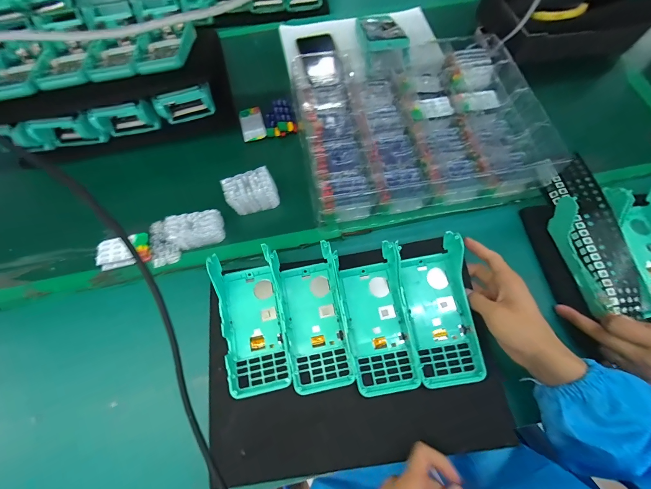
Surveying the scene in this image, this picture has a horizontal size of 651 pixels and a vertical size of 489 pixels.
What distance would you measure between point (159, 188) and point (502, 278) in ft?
2.061

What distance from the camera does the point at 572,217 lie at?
38.4 cm

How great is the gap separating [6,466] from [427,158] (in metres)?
0.659

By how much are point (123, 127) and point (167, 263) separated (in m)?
0.257

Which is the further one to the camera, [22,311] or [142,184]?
[142,184]

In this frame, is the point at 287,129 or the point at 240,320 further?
the point at 287,129

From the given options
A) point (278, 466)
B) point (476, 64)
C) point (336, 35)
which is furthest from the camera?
point (336, 35)

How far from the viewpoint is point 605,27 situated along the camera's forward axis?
1.846 feet

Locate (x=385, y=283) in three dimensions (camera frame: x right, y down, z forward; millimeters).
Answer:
(81, 52, 384)

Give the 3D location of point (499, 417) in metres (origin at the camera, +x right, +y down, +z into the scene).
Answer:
(0.196, 0.194, 0.322)

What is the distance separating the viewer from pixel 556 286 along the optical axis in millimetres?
403

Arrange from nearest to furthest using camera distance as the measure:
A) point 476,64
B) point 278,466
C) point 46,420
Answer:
point 278,466
point 46,420
point 476,64

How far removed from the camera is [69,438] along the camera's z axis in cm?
35.9

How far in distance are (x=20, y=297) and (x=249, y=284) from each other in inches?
12.11

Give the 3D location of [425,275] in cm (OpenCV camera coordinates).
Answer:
(13.2, 4.1, 37.8)

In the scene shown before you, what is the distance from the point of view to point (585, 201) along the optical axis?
1.305 feet

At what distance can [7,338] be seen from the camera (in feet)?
1.228

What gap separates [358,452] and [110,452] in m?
0.308

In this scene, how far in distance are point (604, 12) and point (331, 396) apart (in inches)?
33.70

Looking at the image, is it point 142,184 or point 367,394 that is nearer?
point 367,394

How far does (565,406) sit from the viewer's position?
11.47 inches

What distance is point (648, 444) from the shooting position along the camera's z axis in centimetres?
25.6

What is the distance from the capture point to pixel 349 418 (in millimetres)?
346
